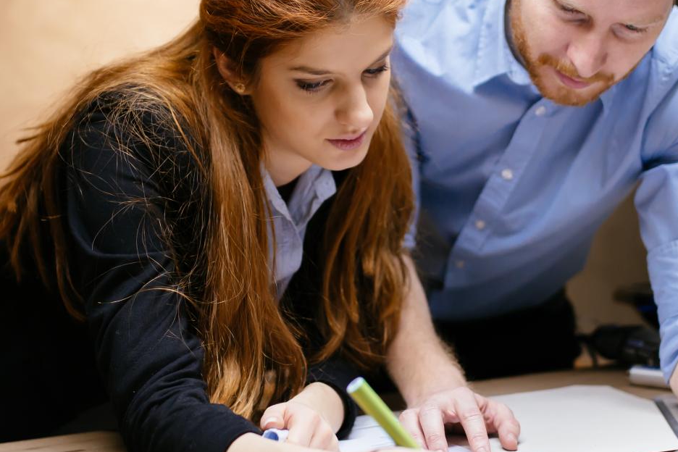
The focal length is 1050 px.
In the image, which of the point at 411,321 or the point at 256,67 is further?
the point at 411,321

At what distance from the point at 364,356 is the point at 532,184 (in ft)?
1.26

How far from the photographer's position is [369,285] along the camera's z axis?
1.30 metres

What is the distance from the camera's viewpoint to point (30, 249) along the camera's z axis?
1275mm

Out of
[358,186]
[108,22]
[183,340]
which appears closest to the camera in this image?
[183,340]

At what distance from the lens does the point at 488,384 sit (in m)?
1.38

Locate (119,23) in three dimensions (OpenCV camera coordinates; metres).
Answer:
(-0.66, -0.61, 3.21)

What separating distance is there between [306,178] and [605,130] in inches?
17.4

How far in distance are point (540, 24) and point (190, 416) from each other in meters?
0.67

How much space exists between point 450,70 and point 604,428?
0.57 m

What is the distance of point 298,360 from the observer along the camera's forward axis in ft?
3.80

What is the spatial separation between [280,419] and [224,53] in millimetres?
400

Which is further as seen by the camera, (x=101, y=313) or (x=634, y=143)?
(x=634, y=143)

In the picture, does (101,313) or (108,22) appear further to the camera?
(108,22)

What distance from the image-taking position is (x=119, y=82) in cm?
112

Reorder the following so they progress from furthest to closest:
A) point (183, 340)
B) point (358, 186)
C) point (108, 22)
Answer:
point (108, 22)
point (358, 186)
point (183, 340)

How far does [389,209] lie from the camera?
4.27 feet

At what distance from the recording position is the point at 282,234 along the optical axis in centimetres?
121

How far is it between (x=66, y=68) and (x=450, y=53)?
76.7 inches

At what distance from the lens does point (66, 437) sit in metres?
1.16

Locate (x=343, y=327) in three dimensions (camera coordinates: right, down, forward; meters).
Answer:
(0.01, 0.12, 1.25)

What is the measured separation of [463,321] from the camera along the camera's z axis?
1.77 m

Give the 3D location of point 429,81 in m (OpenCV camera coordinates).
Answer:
(0.13, -0.20, 1.48)
